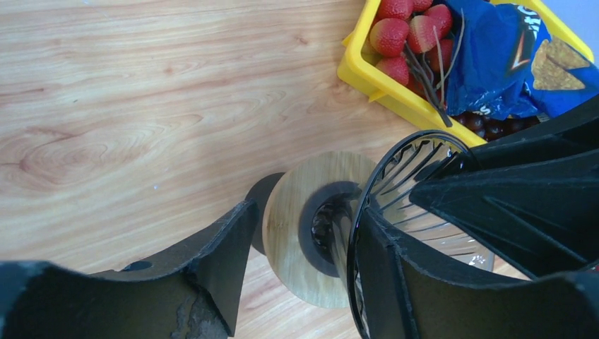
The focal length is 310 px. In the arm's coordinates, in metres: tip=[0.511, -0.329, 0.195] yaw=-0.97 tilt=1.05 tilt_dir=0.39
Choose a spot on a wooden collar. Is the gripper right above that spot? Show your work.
Wooden collar: pixel (289, 234)
Spot straight below the gripper: (281, 208)
Offset right in the image ~ 0.005 m
Offset up in the image ~ -0.016 m
Image right, in the arm's axes = (cos(yaw), sin(yaw)) = (cos(-0.97), sin(-0.97)) = (0.565, -0.825)
Image up, in the arm's axes = (-sin(yaw), cos(yaw)) = (0.825, 0.565)
Move = offset right * image right + offset up * image up = 0.005 * (0.565, -0.825) + (-0.016) * (0.825, 0.565) = (-0.010, -0.013) m
Target = tip + move = (0.511, -0.329) + (-0.010, -0.013) = (0.501, -0.342) m
Length of the move = sqrt((-0.010)**2 + (-0.013)**2) = 0.016 m
Lined up (within 0.02 m)? 0.016 < 0.02, so yes
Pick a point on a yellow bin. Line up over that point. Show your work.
Yellow bin: pixel (360, 67)
Spot straight below the gripper: (281, 208)
Offset right in the image ~ 0.101 m
Offset up in the image ~ 0.142 m
Image right, in the arm's axes = (cos(yaw), sin(yaw)) = (cos(-0.97), sin(-0.97)) = (0.565, -0.825)
Image up, in the arm's axes = (-sin(yaw), cos(yaw)) = (0.825, 0.565)
Move = offset right * image right + offset up * image up = 0.101 * (0.565, -0.825) + 0.142 * (0.825, 0.565) = (0.174, -0.003) m
Target = tip + move = (0.511, -0.329) + (0.174, -0.003) = (0.685, -0.332) m
Length of the move = sqrt(0.174**2 + (-0.003)**2) = 0.174 m
Lined up before the move (within 0.02 m)? 0.174 >= 0.02, so no
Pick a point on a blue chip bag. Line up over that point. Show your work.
Blue chip bag: pixel (494, 63)
Spot straight below the gripper: (281, 208)
Offset right in the image ~ 0.236 m
Offset up in the image ~ 0.153 m
Image right, in the arm's axes = (cos(yaw), sin(yaw)) = (cos(-0.97), sin(-0.97)) = (0.565, -0.825)
Image up, in the arm's axes = (-sin(yaw), cos(yaw)) = (0.825, 0.565)
Move = offset right * image right + offset up * image up = 0.236 * (0.565, -0.825) + 0.153 * (0.825, 0.565) = (0.260, -0.108) m
Target = tip + move = (0.511, -0.329) + (0.260, -0.108) = (0.771, -0.437) m
Length of the move = sqrt(0.260**2 + (-0.108)**2) = 0.282 m
Lined up before the move (within 0.02 m)? 0.282 >= 0.02, so no
